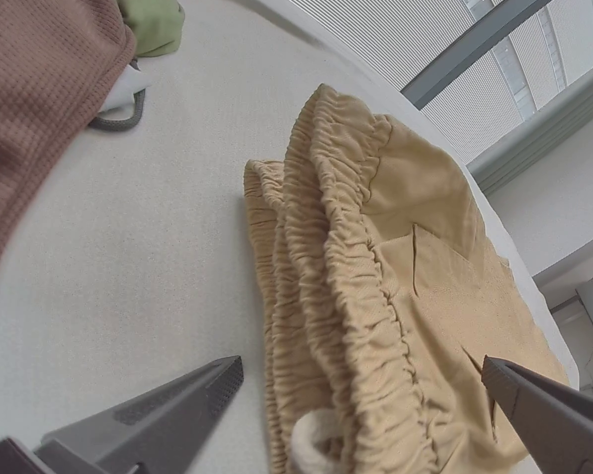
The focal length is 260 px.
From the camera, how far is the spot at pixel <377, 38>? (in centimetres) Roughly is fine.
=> 100
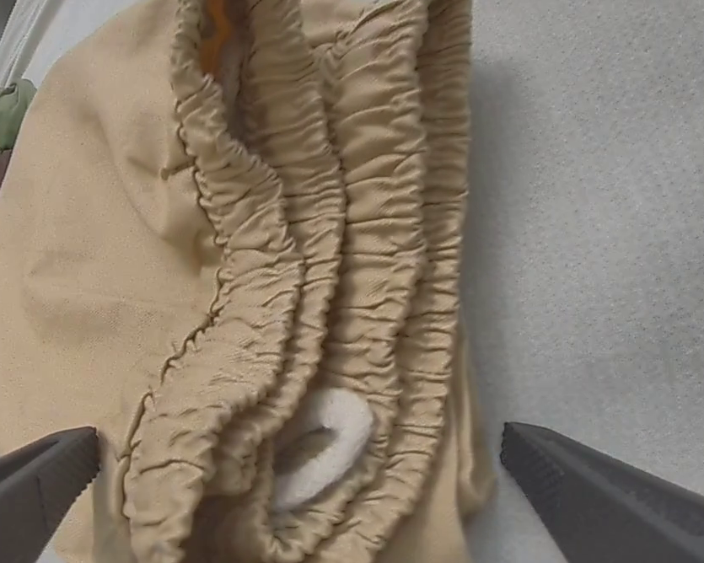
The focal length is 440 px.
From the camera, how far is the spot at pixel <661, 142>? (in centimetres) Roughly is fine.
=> 8
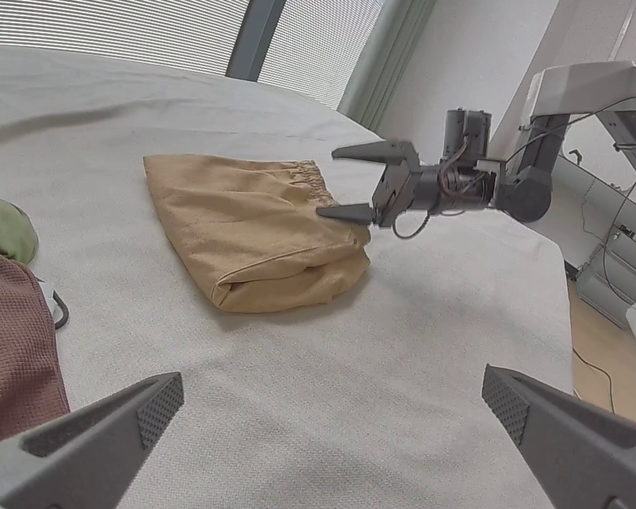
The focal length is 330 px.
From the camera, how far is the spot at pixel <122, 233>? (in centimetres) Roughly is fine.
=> 30
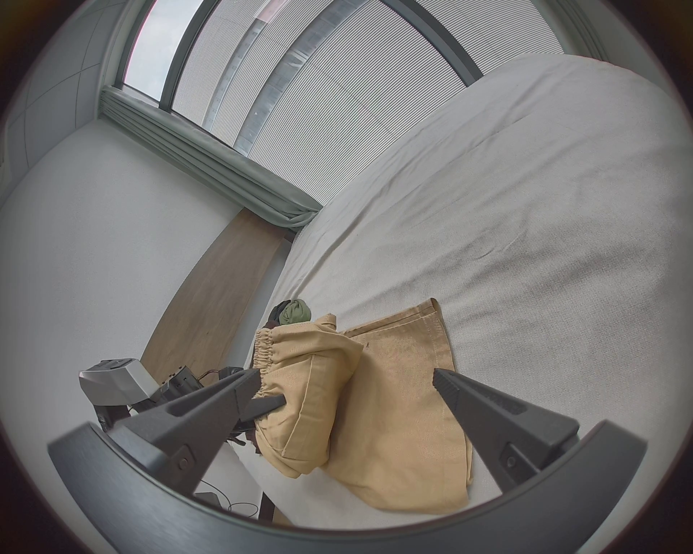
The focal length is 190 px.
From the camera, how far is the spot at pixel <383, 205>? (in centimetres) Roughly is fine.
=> 55
